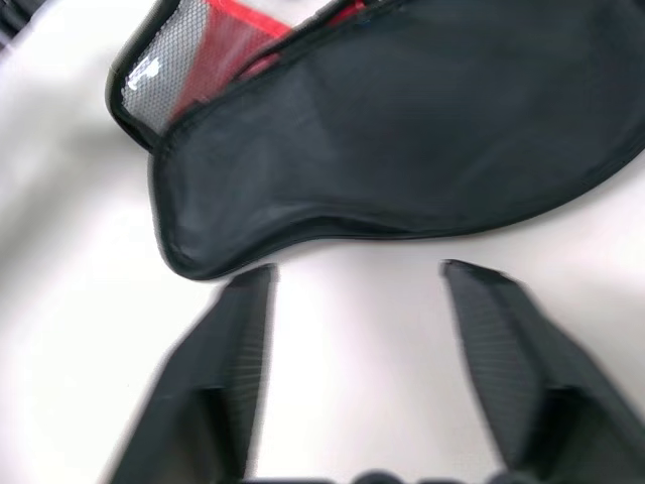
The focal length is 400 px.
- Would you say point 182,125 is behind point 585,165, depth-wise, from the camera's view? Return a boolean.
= True
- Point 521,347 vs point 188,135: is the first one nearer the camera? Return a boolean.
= True
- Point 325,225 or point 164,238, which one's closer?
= point 325,225
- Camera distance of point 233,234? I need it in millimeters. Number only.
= 207
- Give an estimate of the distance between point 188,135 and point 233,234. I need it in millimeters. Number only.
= 91
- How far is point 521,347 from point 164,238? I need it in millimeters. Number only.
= 201
